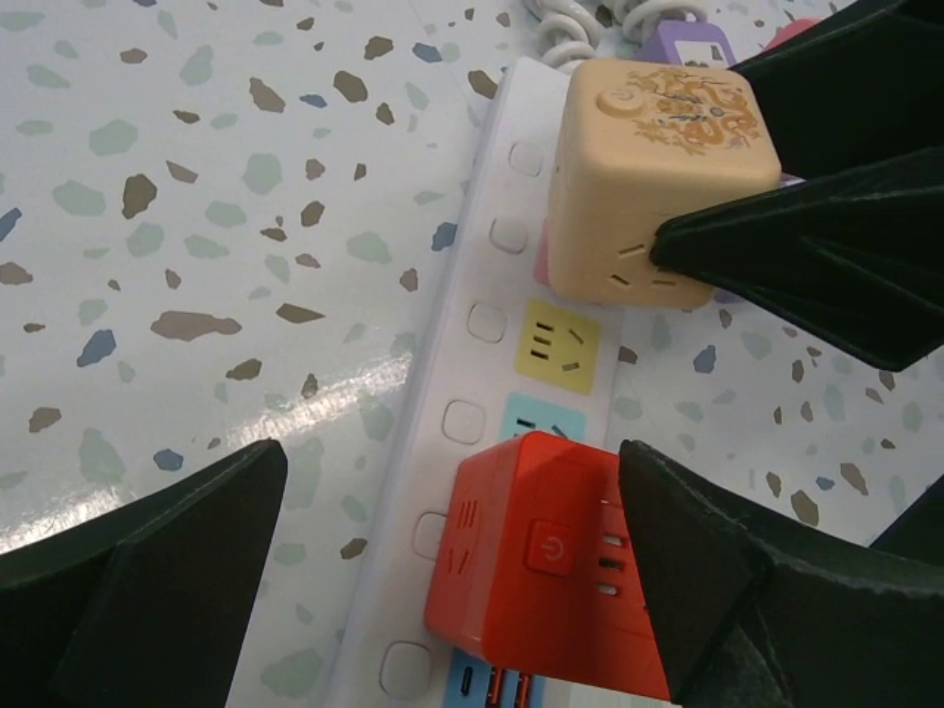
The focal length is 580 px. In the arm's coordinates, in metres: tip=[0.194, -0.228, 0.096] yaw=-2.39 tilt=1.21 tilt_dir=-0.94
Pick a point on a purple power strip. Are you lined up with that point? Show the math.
Purple power strip: pixel (680, 43)
Going straight down, the gripper lands at: (408, 483)
Offset right in the picture ≈ 0.140 m
Offset up in the picture ≈ 0.242 m
Picture right, in the arm's axes = (cos(yaw), sin(yaw)) = (cos(-2.39), sin(-2.39)) = (-0.731, -0.683)
Picture up, in the arm's axes = (-sin(yaw), cos(yaw)) = (0.683, -0.731)
Move = offset right * picture right + offset up * picture up = 0.140 * (-0.731, -0.683) + 0.242 * (0.683, -0.731) = (0.063, -0.273) m
Target = tip + move = (0.194, -0.228) + (0.063, -0.273) = (0.257, -0.501) m
Distance to move = sqrt(0.063^2 + (-0.273)^2) = 0.280 m
Lined up (within 0.02 m)? 0.280 >= 0.02, so no
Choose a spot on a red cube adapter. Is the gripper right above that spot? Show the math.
Red cube adapter: pixel (536, 593)
Going straight down, the gripper lands at: (408, 483)
Offset right in the picture ≈ 0.022 m
Offset up in the picture ≈ -0.035 m
Picture right, in the arm's axes = (cos(yaw), sin(yaw)) = (cos(-2.39), sin(-2.39)) = (-0.731, -0.683)
Picture up, in the arm's axes = (-sin(yaw), cos(yaw)) = (0.683, -0.731)
Move = offset right * picture right + offset up * picture up = 0.022 * (-0.731, -0.683) + (-0.035) * (0.683, -0.731) = (-0.040, 0.011) m
Target = tip + move = (0.194, -0.228) + (-0.040, 0.011) = (0.154, -0.217) m
Distance to move = sqrt((-0.040)^2 + 0.011^2) = 0.041 m
Lined up (within 0.02 m)? 0.041 >= 0.02, so no
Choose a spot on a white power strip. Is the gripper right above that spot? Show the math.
White power strip: pixel (499, 325)
Going straight down, the gripper lands at: (408, 483)
Offset right in the picture ≈ 0.034 m
Offset up in the picture ≈ 0.063 m
Picture right, in the arm's axes = (cos(yaw), sin(yaw)) = (cos(-2.39), sin(-2.39)) = (-0.731, -0.683)
Picture up, in the arm's axes = (-sin(yaw), cos(yaw)) = (0.683, -0.731)
Move = offset right * picture right + offset up * picture up = 0.034 * (-0.731, -0.683) + 0.063 * (0.683, -0.731) = (0.018, -0.069) m
Target = tip + move = (0.194, -0.228) + (0.018, -0.069) = (0.212, -0.297) m
Distance to move = sqrt(0.018^2 + (-0.069)^2) = 0.071 m
Lined up (within 0.02 m)? 0.071 >= 0.02, so no
